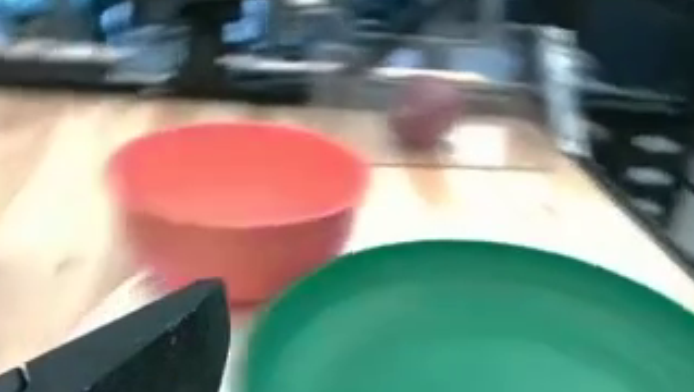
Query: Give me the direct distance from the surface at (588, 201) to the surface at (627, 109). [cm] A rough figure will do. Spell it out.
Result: Twenty-eight centimetres.
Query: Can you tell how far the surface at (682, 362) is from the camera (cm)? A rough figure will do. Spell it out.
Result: Thirty-seven centimetres.
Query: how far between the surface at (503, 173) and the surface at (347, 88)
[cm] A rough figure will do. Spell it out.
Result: Seventeen centimetres.
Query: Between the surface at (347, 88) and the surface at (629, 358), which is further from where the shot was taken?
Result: The surface at (347, 88).
